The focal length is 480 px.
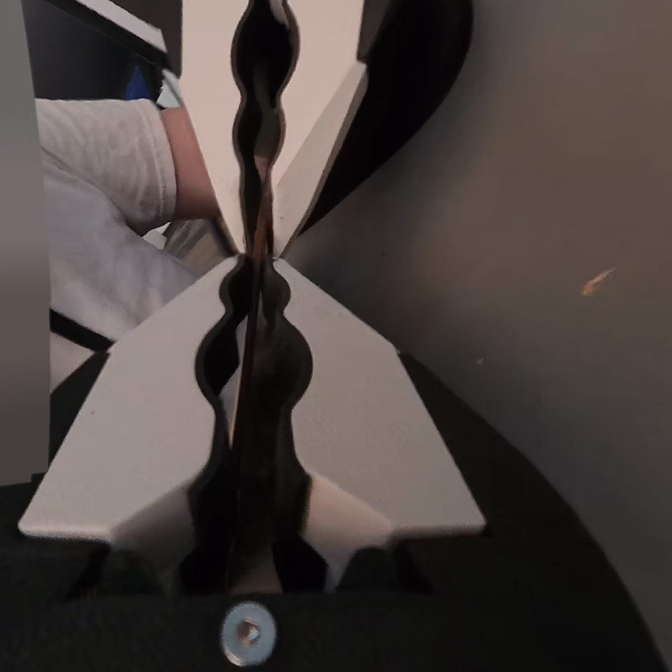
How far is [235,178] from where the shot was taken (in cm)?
14.6

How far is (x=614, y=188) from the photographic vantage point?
0.500ft

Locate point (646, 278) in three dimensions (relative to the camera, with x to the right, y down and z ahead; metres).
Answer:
(0.076, -0.016, 0.138)

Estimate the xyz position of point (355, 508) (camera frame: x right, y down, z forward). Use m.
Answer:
(0.001, 0.023, 0.070)

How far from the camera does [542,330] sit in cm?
15.7

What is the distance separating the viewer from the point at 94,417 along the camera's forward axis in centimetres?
7.6

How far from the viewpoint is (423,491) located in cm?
7.4

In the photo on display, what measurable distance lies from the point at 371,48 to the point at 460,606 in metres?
0.14

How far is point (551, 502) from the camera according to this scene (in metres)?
0.08

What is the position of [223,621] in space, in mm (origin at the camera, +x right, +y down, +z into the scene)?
(-13, 30, 53)

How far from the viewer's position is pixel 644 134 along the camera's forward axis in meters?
0.15

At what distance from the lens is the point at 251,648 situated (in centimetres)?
5.4

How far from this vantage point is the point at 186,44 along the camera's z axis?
146 mm
